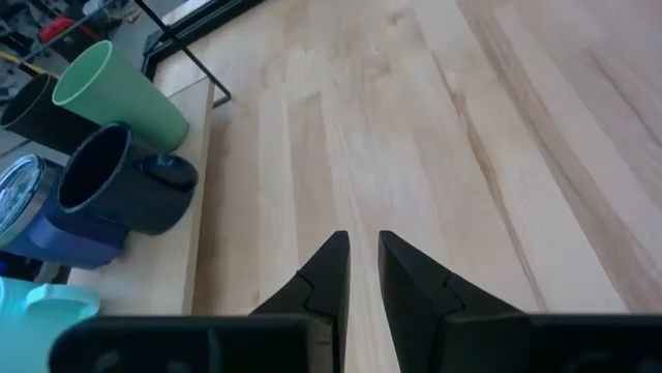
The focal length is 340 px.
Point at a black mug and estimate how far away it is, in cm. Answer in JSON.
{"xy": [125, 182], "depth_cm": 30.6}
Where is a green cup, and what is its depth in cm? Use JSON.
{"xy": [104, 91], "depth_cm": 33.5}
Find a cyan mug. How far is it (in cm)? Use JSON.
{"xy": [42, 309], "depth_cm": 29.3}
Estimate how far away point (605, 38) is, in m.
0.295
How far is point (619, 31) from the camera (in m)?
0.292
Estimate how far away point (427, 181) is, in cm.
30.8
